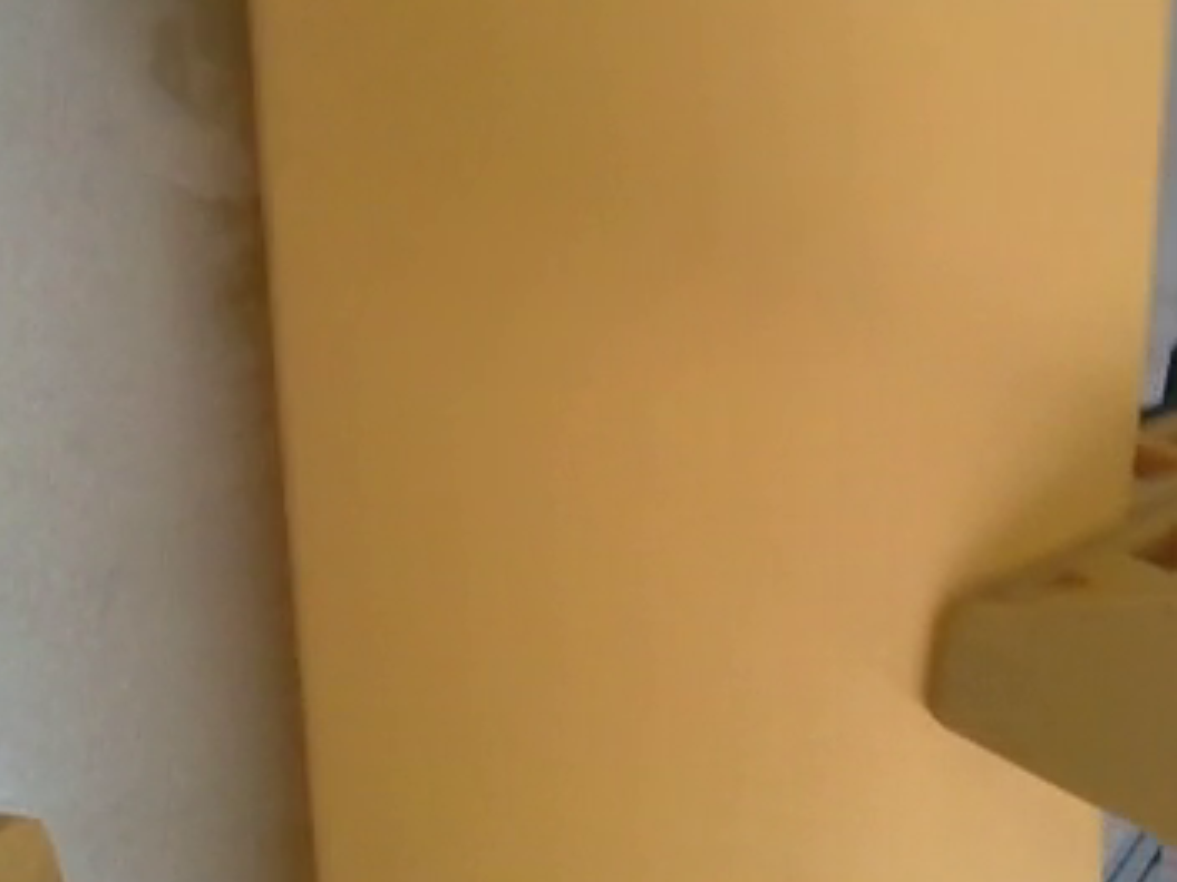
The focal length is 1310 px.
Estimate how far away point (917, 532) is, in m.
0.15
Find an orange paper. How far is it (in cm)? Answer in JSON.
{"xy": [713, 38], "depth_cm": 13.1}
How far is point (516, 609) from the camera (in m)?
0.15
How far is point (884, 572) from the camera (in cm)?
14.8
